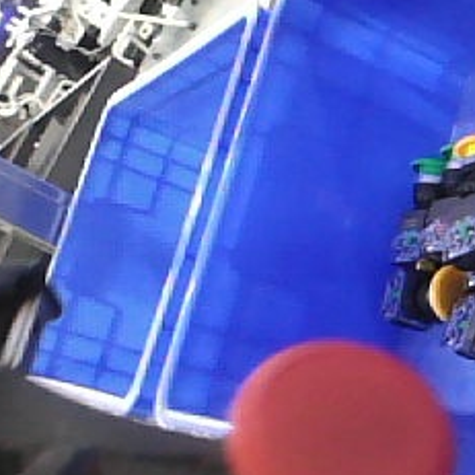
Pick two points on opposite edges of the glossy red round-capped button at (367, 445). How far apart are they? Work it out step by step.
True size ≈ 3.5 cm
Edge pixels: (233, 427), (453, 458)
Size in the image = √((453 − 233)² + (458 − 427)²) = 222 px
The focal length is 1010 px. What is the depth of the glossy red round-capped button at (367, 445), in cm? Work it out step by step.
Distance = focal length × true size / size in the image = 1010 × 3.5 / 222 = 15.9 cm
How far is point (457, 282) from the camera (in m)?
0.64
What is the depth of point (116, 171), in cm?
110.0
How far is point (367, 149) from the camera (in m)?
0.72
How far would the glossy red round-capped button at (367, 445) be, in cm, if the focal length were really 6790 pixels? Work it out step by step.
Distance = focal length × true size / size in the image = 6790 × 3.5 / 222 = 107.0 cm
